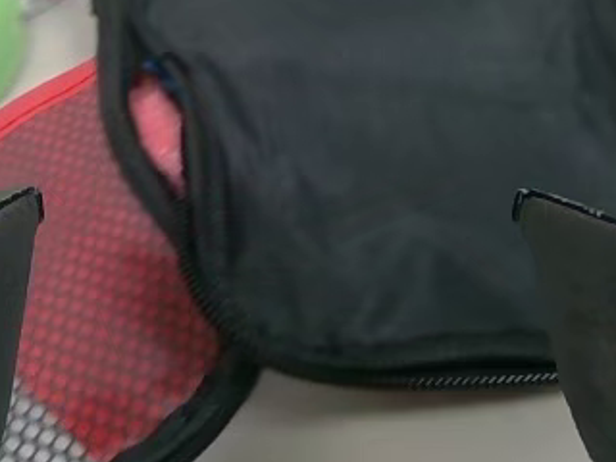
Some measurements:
Input: is pixel column 511, row 164 further away than 40 cm from cam
Yes or no?
Output: No
Input: Estimate the distance between the camera and pixel column 335, row 241. Answer in a sentence.
Output: Looking through the camera, pixel column 335, row 241 is about 18.6 cm away.
Input: In the actual world, pixel column 224, row 99 is how far from pixel column 335, row 241? Answer in a sentence.
Output: Measured in 3D, the distance from pixel column 224, row 99 to pixel column 335, row 241 is 5.8 cm.
Input: Find out if pixel column 147, row 185 is farther than 40 cm from the camera
Yes or no?
Output: No
Input: Quick one: depth of pixel column 149, row 179? Answer in a sentence.
Output: The camera is separated from pixel column 149, row 179 by 19.3 cm.
Input: How far apart, point to point, are pixel column 314, row 233 and pixel column 233, row 147? Answer in a sentence.
Output: The segment joining pixel column 314, row 233 and pixel column 233, row 147 has a length of 3.5 cm.
